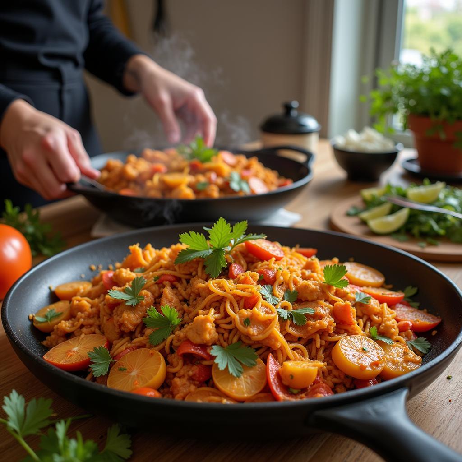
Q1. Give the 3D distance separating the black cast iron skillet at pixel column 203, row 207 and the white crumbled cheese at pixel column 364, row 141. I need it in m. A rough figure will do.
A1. 0.5 m

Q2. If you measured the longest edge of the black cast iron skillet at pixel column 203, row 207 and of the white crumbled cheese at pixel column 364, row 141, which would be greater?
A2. The black cast iron skillet

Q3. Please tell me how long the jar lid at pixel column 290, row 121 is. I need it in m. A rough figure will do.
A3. 0.1 m

